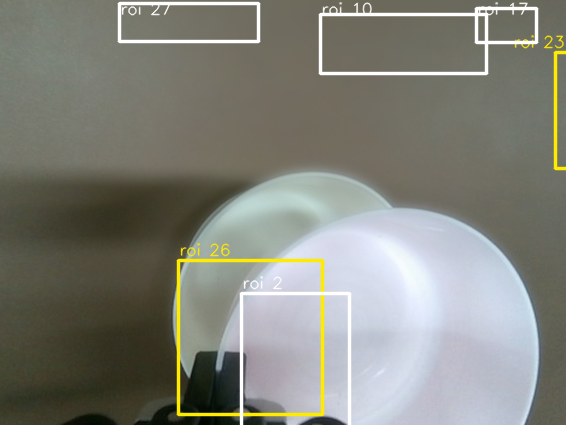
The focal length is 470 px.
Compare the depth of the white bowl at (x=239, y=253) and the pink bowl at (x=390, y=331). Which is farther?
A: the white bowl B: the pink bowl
A
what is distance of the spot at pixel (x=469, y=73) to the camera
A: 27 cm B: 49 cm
A
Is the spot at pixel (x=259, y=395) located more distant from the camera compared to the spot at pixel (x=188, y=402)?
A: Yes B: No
A
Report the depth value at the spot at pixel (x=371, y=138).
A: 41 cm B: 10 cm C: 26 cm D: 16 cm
C
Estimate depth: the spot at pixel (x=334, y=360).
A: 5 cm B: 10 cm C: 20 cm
C
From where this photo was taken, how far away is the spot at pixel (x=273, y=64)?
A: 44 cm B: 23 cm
B
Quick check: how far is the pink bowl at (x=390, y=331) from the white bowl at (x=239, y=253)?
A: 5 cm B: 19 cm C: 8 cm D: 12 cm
C
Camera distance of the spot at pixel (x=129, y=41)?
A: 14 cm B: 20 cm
B
